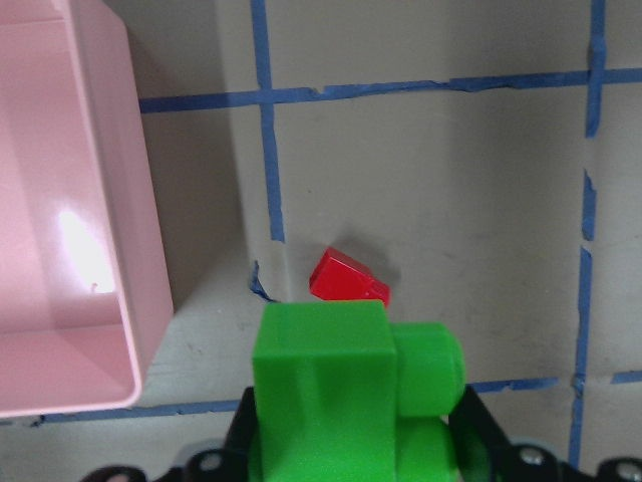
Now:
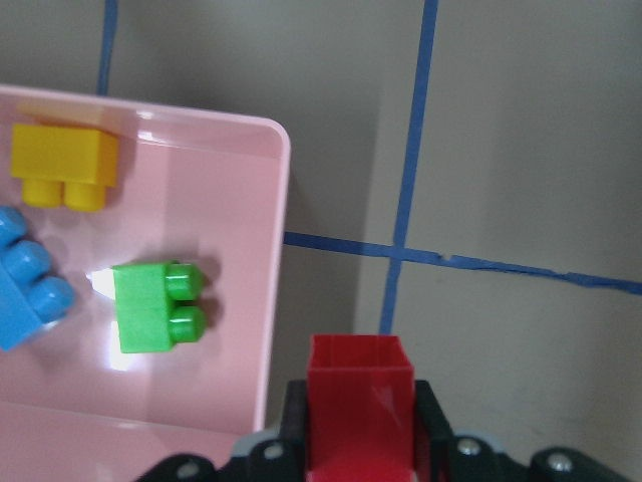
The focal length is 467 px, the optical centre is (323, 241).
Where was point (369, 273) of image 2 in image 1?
[242, 126]
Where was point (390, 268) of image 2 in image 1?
[263, 115]
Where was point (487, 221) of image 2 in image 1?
[353, 40]
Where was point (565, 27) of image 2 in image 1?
out of view
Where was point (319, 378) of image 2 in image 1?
moved
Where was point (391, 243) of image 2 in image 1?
[257, 87]
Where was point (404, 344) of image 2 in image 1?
[297, 194]
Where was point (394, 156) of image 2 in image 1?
out of view
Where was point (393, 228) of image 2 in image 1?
[255, 70]
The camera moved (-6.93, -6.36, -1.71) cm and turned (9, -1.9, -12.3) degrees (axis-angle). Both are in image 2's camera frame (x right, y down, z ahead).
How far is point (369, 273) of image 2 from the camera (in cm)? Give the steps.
Match in image 1: (242, 126)
Lens distortion: small
Corrected for the turn = (242, 126) rotated by (-9, 1.9, 12.3) degrees = (278, 189)
Shift in x = 278 - 369 = -91 px
Pixels from centre = 278 - 323 = -45 px
Depth = (focal length × move right - pixels from centre × move ahead) / shift = (467 × (-6.93) - (-45) × (-1.71)) / (-91) = (-3236.31 - 76.95) / (-91) = -3313.26 / (-91) = 36.4 cm
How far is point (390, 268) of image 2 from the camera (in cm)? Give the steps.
Match in image 1: (263, 115)
Lens distortion: small
Corrected for the turn = (263, 115) rotated by (-9, 1.9, 12.3) degrees = (300, 183)
Shift in x = 300 - 390 = -90 px
Pixels from centre = 300 - 323 = -23 px
Depth = (focal length × move right - pixels from centre × move ahead) / shift = (467 × (-6.93) - (-23) × (-1.71)) / (-90) = (-3236.31 - 39.33) / (-90) = -3275.64 / (-90) = 36.4 cm
